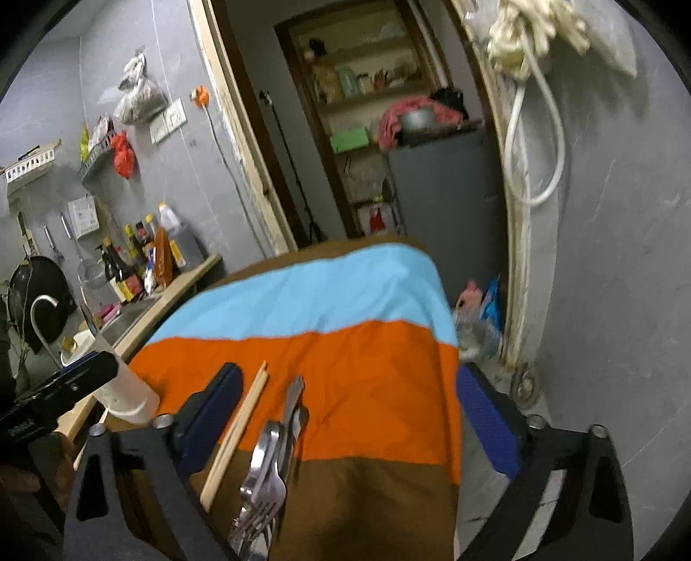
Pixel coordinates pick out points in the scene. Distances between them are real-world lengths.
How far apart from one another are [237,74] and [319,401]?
884 millimetres

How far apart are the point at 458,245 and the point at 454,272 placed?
0.14 m

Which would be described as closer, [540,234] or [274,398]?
[274,398]

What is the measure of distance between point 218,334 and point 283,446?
0.23m

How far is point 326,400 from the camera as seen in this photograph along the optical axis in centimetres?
23.0

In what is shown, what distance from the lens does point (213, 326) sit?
38.3cm

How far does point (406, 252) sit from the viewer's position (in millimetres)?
380

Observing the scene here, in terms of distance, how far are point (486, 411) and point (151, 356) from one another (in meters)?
0.49

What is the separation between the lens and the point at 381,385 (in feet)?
0.74

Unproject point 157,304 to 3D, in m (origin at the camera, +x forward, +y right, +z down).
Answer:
(0.611, -0.535, 0.039)

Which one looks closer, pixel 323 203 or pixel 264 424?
pixel 264 424

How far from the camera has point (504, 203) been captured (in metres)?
0.68

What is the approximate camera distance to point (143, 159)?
0.65 metres

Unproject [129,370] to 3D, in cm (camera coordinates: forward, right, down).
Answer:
(25.1, -28.9, 10.6)

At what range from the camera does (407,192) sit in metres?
0.97

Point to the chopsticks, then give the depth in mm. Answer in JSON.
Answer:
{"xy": [237, 431], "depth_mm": 212}

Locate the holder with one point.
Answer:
[125, 388]

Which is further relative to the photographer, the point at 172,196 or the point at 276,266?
the point at 172,196

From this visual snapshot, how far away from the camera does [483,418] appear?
81mm
